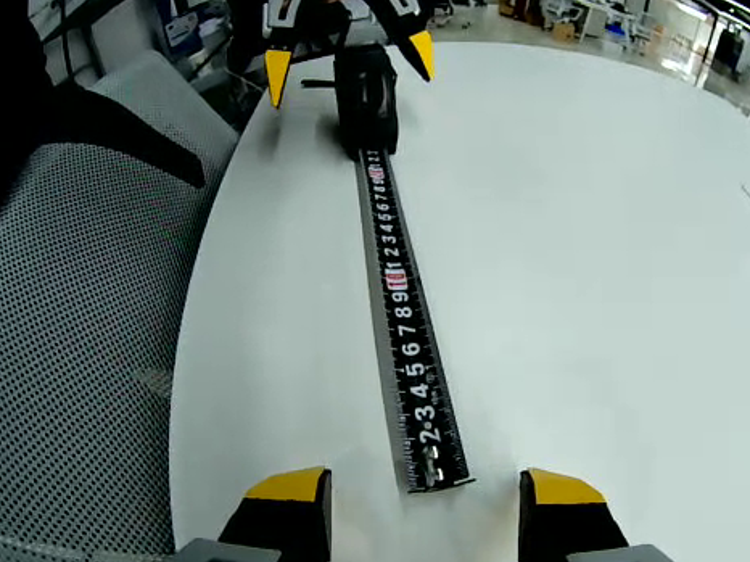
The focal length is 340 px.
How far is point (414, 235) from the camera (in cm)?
20.1
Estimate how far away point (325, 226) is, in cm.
20.7
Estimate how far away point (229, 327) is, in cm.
16.9
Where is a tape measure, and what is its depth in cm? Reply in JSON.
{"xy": [430, 450], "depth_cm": 12.9}
